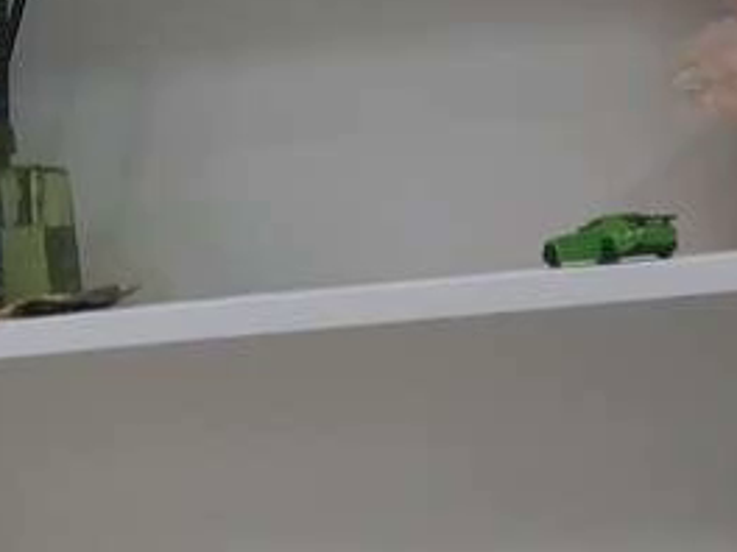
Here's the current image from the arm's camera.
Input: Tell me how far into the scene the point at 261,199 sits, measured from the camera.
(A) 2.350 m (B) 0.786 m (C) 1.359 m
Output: (B) 0.786 m
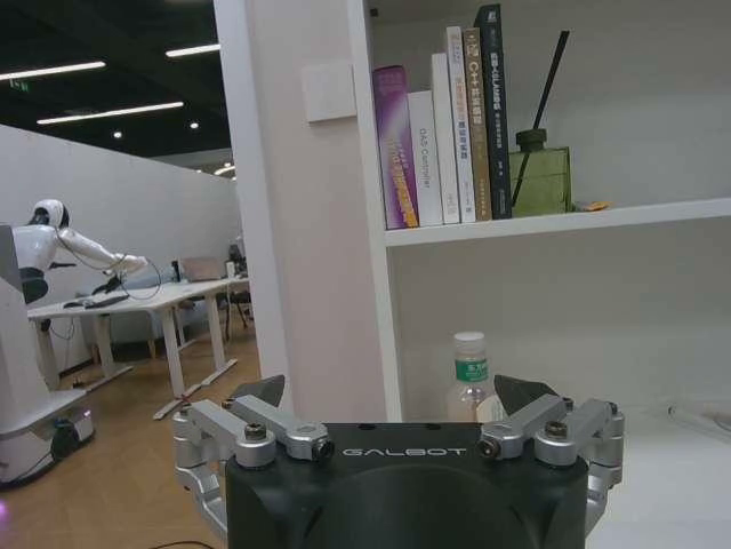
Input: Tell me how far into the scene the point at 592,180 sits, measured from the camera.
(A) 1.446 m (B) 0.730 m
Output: (B) 0.730 m
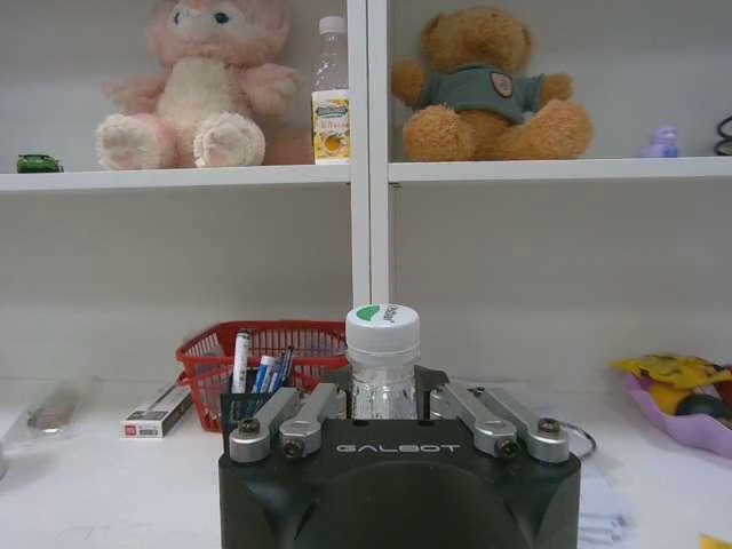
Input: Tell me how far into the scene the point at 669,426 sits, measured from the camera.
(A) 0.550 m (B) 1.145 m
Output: (A) 0.550 m
